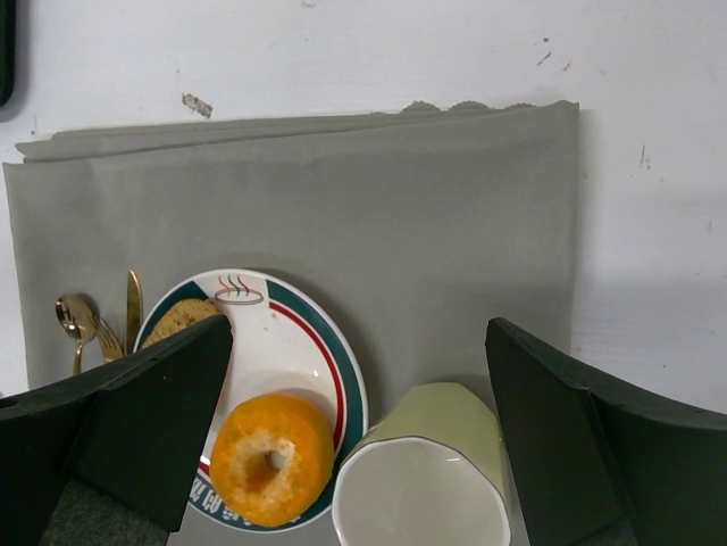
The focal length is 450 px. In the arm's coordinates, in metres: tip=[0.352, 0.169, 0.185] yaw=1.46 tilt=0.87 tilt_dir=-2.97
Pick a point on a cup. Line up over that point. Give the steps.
Cup: pixel (420, 484)
Where the gripper would land: (440, 287)
Offset right in the image: about 0.005 m (measured parallel to the ground, though from here the point appears left of the landing spot)
Offset up in the image: about -0.095 m
Image right, in the arm's axes = (cos(yaw), sin(yaw)) = (cos(1.46), sin(1.46)) = (0.111, 0.994)
Image up, in the arm's axes = (-sin(yaw), cos(yaw)) = (-0.994, 0.111)
Move = offset right * image right + offset up * image up = 0.005 * (0.111, 0.994) + (-0.095) * (-0.994, 0.111) = (0.095, -0.006) m
Goal = tip + move = (0.352, 0.169) + (0.095, -0.006) = (0.447, 0.163) m
Distance to move = sqrt(0.095^2 + (-0.006)^2) = 0.095 m
Lined up already (within 0.02 m)? 0.095 >= 0.02, so no
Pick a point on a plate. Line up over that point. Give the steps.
Plate: pixel (289, 347)
Where the gripper would land: (440, 287)
Offset right in the image: about -0.111 m
Offset up in the image: about -0.049 m
Image right, in the arm's axes = (cos(yaw), sin(yaw)) = (cos(1.46), sin(1.46)) = (0.111, 0.994)
Image up, in the arm's axes = (-sin(yaw), cos(yaw)) = (-0.994, 0.111)
Move = offset right * image right + offset up * image up = -0.111 * (0.111, 0.994) + (-0.049) * (-0.994, 0.111) = (0.036, -0.116) m
Goal = tip + move = (0.352, 0.169) + (0.036, -0.116) = (0.388, 0.053) m
Distance to move = sqrt(0.036^2 + (-0.116)^2) = 0.121 m
Lined up already (within 0.02 m)? 0.121 >= 0.02, so no
